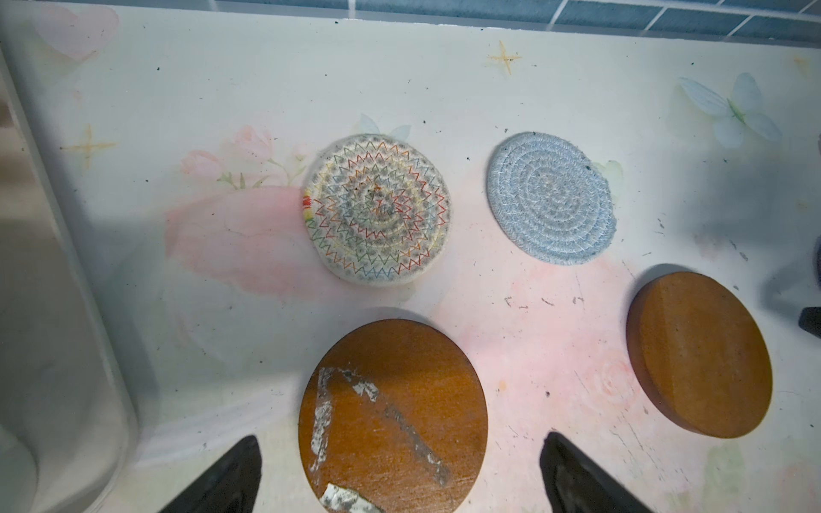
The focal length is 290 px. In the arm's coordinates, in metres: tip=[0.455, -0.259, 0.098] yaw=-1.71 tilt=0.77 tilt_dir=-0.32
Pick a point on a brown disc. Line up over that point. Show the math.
Brown disc: at (394, 417)
Going straight down, the gripper lands at: (375, 411)
Error right in the picture ≈ 0.012 m
Error up in the picture ≈ -0.003 m
Picture right, in the arm's axes = (cos(yaw), sin(yaw)) = (cos(-1.71), sin(-1.71)) = (-0.139, -0.990)
Picture up, in the arm's axes = (-sin(yaw), cos(yaw)) = (0.990, -0.139)
Move = error right × picture right + error up × picture up = 0.012 × (-0.139, -0.990) + (-0.003) × (0.990, -0.139) = (-0.005, -0.011) m
Goal = tip + move = (0.455, -0.259) + (-0.005, -0.011) = (0.450, -0.270) m
Distance to move = √((-0.005)² + (-0.011)²) = 0.012 m
Already lined up (within 0.02 m)? 0.012 < 0.02, so yes
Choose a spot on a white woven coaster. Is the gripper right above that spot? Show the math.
White woven coaster: at (377, 208)
Going straight down, the gripper lands at: (375, 411)
Error right in the picture ≈ 0.000 m
Error up in the picture ≈ 0.122 m
Picture right, in the arm's axes = (cos(yaw), sin(yaw)) = (cos(-1.71), sin(-1.71)) = (-0.139, -0.990)
Picture up, in the arm's axes = (-sin(yaw), cos(yaw)) = (0.990, -0.139)
Move = error right × picture right + error up × picture up = 0.000 × (-0.139, -0.990) + 0.122 × (0.990, -0.139) = (0.121, -0.017) m
Goal = tip + move = (0.455, -0.259) + (0.121, -0.017) = (0.576, -0.276) m
Distance to move = √(0.121² + (-0.017)²) = 0.122 m
Lined up (within 0.02 m)? 0.122 ≥ 0.02, so no
